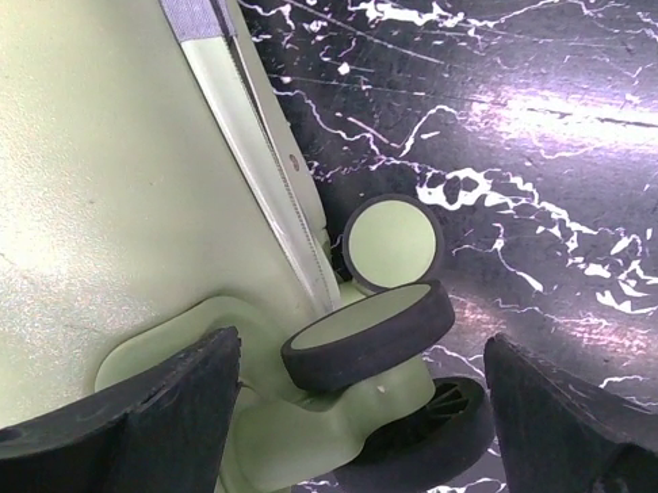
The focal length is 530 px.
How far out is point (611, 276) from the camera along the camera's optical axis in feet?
1.000

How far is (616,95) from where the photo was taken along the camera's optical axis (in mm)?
290

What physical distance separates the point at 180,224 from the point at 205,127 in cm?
3.6

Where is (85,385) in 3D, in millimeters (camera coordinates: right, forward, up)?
(-67, 148, -38)

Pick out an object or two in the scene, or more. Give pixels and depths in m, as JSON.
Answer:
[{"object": "green shell", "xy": [68, 194], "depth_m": 0.150}]

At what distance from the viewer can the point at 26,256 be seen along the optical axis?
0.144 metres

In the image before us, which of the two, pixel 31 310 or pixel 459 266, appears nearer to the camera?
pixel 31 310

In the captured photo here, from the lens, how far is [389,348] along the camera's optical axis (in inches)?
5.86

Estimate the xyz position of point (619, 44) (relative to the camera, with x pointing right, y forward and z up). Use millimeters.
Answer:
(161, 286, 112)

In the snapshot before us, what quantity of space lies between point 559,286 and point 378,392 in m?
0.205

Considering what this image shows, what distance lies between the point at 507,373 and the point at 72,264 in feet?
0.393

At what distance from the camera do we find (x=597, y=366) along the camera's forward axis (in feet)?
1.030

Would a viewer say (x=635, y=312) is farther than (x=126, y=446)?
Yes

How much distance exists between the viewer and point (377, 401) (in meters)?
0.152

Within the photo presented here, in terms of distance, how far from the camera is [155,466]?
9.3 centimetres

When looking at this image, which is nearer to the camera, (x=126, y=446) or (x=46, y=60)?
(x=126, y=446)

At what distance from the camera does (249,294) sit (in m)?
0.184

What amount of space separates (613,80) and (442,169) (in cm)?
10.7
